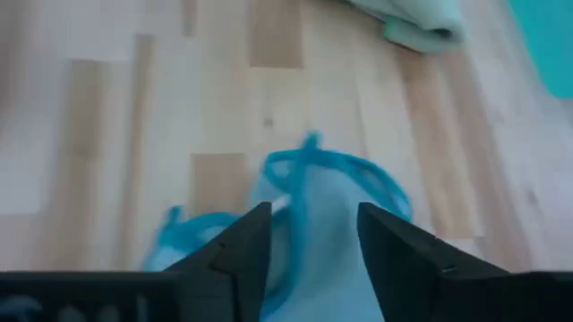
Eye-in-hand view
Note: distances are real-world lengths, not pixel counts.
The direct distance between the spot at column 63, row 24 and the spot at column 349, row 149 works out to 23.8 centimeters.
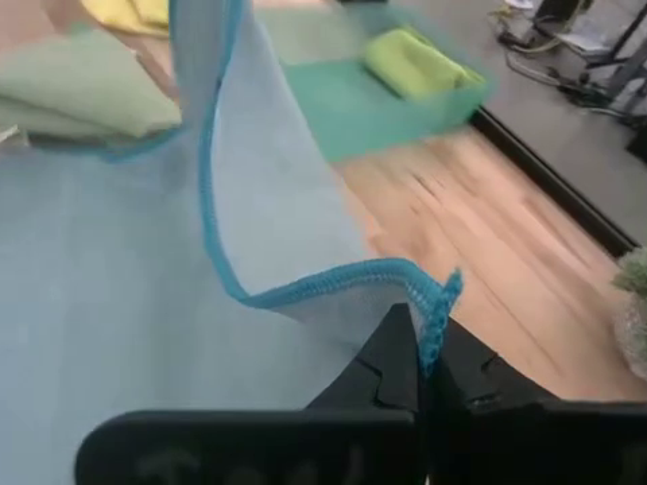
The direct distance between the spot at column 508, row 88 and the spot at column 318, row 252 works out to 249.9 centimeters.
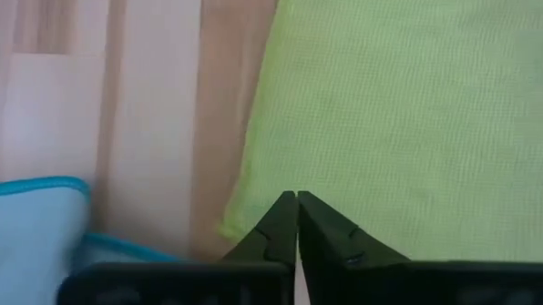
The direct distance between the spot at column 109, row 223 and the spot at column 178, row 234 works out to 3.2 centimeters.
